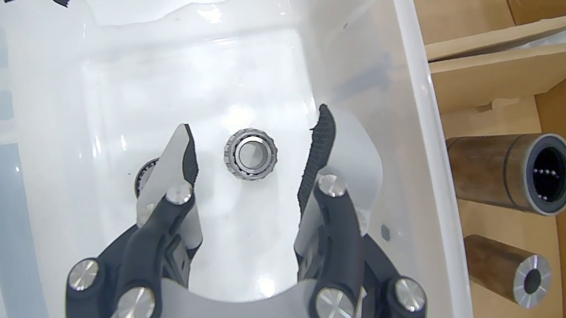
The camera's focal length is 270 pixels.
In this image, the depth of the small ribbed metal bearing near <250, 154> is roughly 19.2 cm.
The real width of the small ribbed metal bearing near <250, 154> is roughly 3.7 cm.
